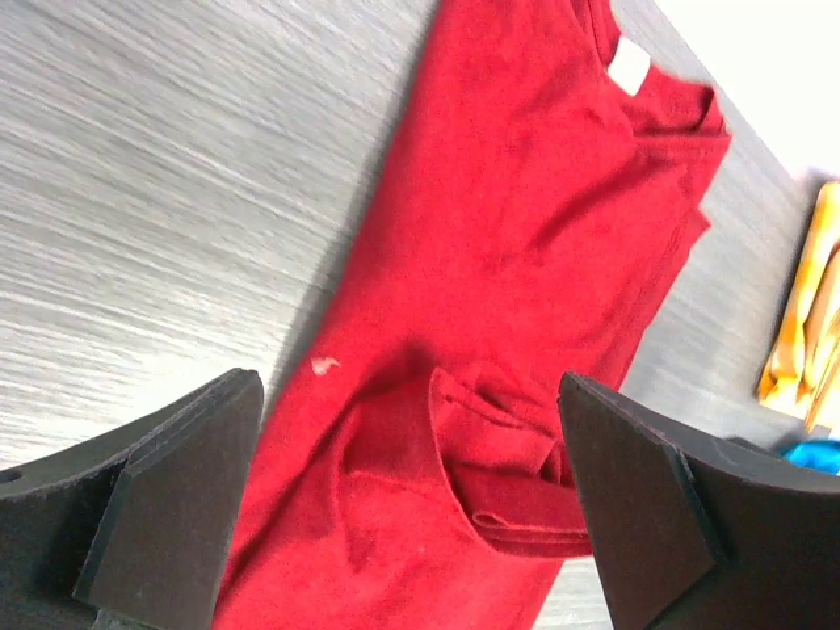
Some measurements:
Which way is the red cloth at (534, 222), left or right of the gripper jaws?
Right.

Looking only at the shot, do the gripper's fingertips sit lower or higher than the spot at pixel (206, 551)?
Higher.

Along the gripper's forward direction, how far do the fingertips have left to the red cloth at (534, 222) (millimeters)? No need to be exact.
Approx. 141 mm.

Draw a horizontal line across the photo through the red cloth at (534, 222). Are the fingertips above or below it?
Below.

